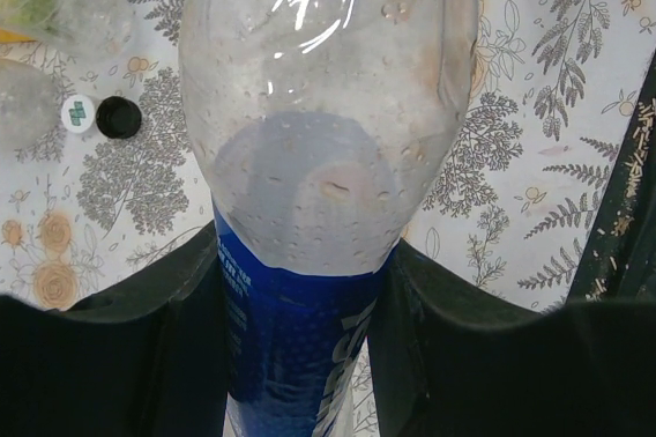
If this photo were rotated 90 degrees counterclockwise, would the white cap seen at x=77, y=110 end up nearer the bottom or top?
bottom
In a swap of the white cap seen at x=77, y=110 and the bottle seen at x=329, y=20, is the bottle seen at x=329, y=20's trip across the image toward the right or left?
left
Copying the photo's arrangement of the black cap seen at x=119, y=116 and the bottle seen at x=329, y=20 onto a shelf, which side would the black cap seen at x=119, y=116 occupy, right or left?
left
